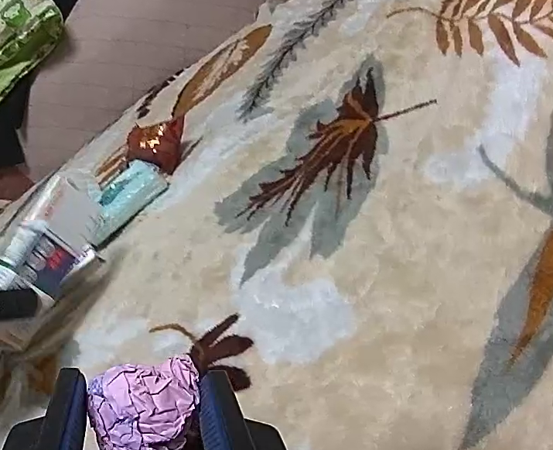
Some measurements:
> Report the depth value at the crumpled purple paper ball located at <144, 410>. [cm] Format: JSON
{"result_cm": 11}
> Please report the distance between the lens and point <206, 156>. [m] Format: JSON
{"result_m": 0.36}
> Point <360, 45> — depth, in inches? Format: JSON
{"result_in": 14}
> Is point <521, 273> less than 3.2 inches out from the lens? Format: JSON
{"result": false}
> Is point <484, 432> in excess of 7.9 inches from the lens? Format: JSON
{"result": false}
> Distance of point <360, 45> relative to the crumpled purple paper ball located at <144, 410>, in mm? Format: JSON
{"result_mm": 320}
